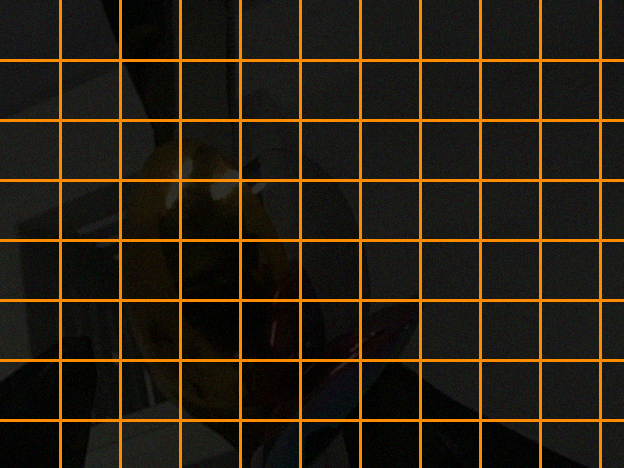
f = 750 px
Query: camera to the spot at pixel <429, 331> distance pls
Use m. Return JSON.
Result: {"value_m": 0.320}
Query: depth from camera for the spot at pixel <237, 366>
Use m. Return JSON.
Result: {"value_m": 0.147}
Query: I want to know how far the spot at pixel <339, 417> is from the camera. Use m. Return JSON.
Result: {"value_m": 0.130}
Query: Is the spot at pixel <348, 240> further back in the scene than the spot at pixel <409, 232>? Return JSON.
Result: {"value": false}
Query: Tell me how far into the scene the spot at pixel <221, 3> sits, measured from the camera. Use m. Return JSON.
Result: {"value_m": 0.188}
